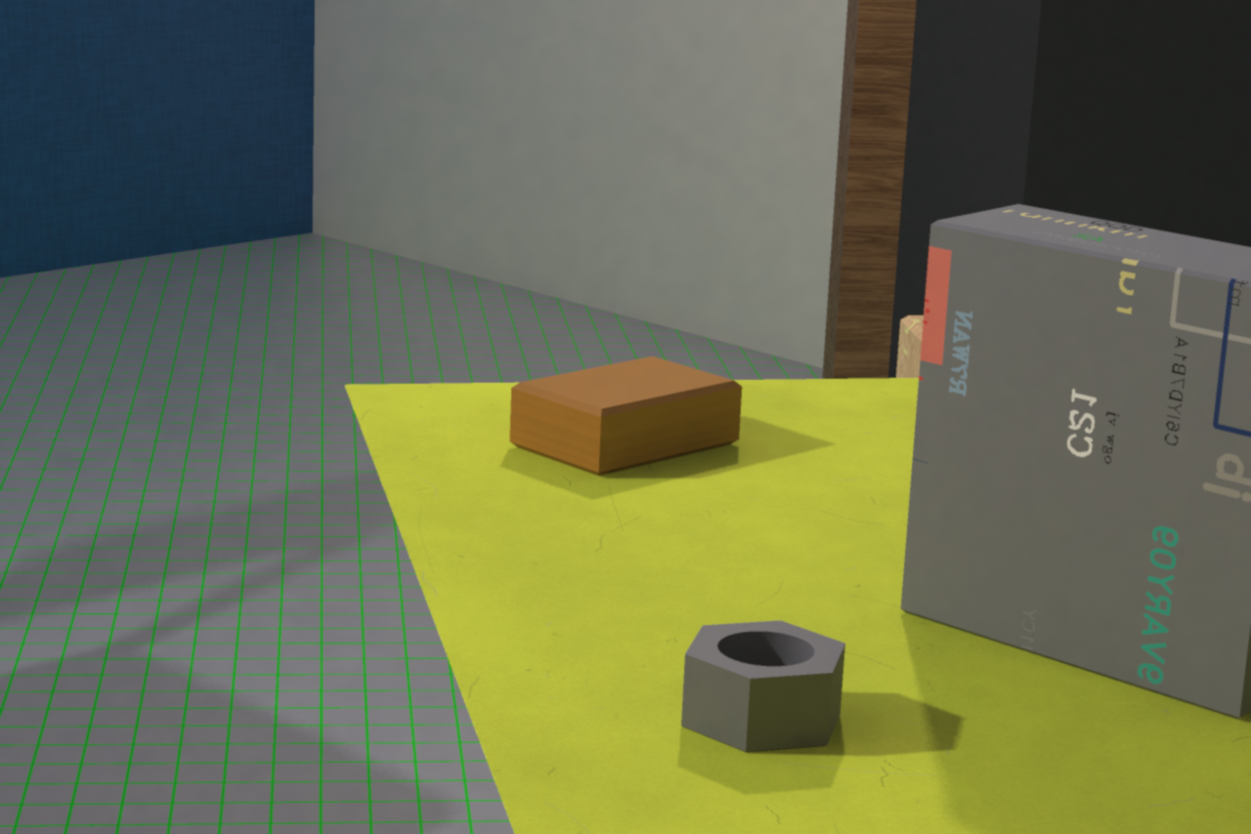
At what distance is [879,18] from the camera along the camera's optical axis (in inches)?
121.69

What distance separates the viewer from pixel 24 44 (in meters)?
4.16

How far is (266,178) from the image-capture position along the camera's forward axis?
4.59m

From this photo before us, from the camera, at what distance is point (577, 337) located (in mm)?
3996

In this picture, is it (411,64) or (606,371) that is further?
(411,64)

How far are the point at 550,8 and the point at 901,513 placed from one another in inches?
144.91

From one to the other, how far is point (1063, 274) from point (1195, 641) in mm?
70

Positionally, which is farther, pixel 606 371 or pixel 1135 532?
pixel 606 371

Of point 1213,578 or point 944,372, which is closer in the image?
point 1213,578

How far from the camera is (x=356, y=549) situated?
293.7 centimetres

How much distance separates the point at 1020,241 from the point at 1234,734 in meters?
0.10

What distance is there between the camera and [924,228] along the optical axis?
2011mm

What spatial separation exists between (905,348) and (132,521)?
2.37 m

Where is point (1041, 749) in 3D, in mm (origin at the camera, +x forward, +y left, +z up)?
(426, -72, -57)

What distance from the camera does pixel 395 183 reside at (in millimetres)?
4511

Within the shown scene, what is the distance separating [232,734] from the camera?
2392 millimetres

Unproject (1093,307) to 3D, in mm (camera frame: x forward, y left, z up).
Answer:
(447, -85, 20)
